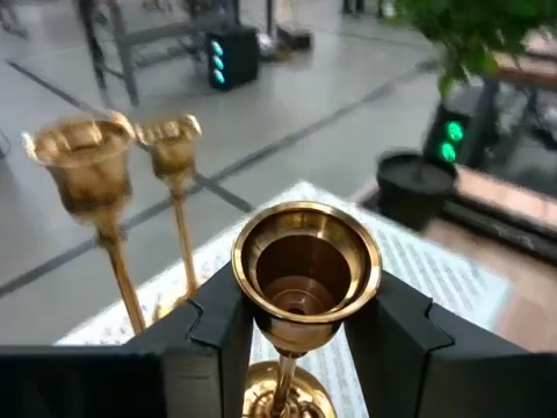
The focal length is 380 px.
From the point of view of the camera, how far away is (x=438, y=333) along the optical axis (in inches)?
2.49

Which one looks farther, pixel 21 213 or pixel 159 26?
pixel 159 26

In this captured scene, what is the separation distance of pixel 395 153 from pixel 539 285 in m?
0.303

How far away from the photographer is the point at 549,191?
2.397 meters

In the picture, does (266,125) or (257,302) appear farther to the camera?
(266,125)

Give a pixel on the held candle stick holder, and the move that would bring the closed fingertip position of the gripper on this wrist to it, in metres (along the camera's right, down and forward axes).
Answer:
(303, 269), offset (0.001, -0.003, -0.003)

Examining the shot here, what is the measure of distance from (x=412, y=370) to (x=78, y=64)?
514.3cm

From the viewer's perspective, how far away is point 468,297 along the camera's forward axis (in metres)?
0.340

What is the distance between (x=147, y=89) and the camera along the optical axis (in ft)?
11.935

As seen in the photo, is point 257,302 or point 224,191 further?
point 224,191

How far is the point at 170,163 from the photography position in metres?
0.193

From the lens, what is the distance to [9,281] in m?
1.688

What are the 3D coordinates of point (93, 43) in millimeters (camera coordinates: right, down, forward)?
(-1742, -1555, 3450)

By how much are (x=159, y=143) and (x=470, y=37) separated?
397 mm

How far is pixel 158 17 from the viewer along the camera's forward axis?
346.5 centimetres

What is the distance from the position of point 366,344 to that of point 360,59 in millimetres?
4888

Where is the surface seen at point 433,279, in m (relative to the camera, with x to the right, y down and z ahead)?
(0.144, 0.065, 0.354)

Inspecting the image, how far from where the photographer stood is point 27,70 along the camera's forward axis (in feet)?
13.692
